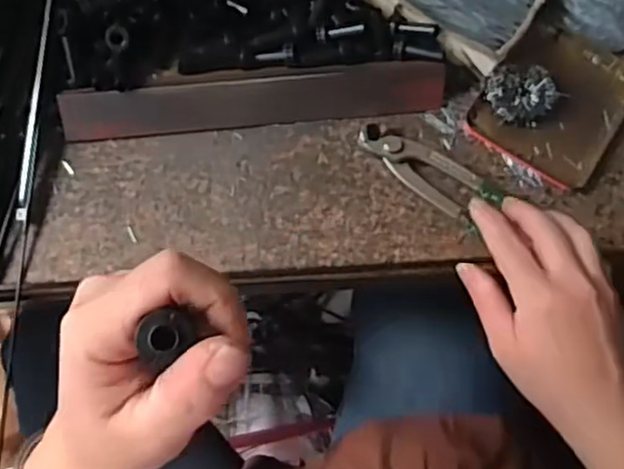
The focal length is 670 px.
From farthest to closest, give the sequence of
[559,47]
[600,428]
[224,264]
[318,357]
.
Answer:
[318,357] > [559,47] > [224,264] > [600,428]

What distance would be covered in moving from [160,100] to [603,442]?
362 mm

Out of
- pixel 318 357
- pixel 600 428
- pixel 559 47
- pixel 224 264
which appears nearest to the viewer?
pixel 600 428

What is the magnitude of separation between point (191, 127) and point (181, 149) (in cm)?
1.8

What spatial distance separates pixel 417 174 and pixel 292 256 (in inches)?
4.45

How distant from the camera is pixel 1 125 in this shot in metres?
0.467

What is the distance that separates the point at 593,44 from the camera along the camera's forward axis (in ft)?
1.792

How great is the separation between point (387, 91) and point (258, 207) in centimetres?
13.6

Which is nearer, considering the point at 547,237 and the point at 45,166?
the point at 547,237

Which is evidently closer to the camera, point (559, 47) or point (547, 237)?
point (547, 237)

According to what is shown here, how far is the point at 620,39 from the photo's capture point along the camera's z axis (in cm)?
53.3

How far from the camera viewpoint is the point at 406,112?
0.523m

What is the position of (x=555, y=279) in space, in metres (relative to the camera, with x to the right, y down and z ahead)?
(0.136, 0.025, 0.380)

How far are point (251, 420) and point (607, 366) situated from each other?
0.866 metres

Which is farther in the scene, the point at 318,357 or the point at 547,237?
the point at 318,357

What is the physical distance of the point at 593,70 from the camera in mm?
544

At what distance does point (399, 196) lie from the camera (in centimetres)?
50.3

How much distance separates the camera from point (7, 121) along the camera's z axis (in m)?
0.470

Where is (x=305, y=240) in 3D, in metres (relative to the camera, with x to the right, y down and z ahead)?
(-0.005, 0.004, 0.489)

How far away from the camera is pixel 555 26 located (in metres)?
0.547

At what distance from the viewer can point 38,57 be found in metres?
0.484

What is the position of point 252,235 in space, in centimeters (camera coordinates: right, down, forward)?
(-4.3, 0.1, 48.7)

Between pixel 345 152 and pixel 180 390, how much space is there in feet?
1.071
